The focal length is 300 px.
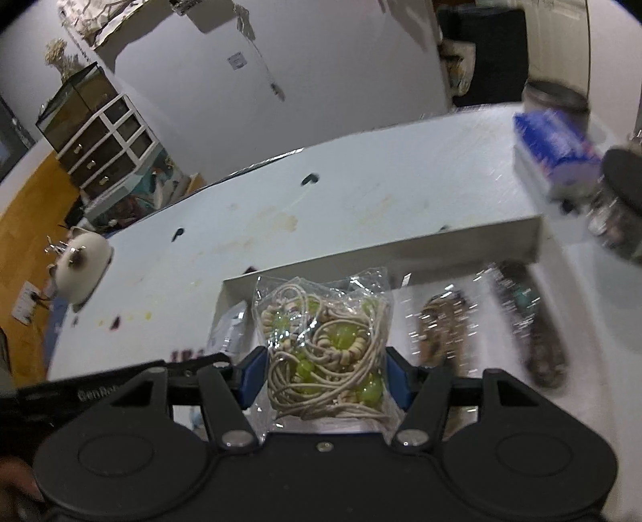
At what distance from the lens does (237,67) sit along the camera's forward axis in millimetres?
832

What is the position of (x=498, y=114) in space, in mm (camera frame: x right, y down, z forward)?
(283, -271, 378)

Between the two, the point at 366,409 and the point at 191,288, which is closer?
the point at 366,409

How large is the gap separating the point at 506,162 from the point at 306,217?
28.1 centimetres

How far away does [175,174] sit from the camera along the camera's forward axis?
1.149m

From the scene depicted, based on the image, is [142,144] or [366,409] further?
[142,144]

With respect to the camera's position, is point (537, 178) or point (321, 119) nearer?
point (537, 178)

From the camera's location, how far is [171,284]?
1.382 ft

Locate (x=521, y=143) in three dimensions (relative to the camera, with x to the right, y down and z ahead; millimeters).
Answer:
(253, -177, 301)

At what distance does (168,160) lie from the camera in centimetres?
110.7

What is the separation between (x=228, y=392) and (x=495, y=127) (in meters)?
0.485

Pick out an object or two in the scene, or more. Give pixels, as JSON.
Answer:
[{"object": "crinkly clear-plastic bag", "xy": [325, 345]}]

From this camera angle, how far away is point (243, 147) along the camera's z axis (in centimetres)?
111.4

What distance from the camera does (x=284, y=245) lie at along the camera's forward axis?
37.5cm

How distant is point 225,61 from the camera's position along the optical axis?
2.654 ft

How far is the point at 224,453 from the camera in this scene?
5.1cm

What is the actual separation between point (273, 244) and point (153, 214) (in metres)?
0.415

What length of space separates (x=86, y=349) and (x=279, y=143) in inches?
39.41
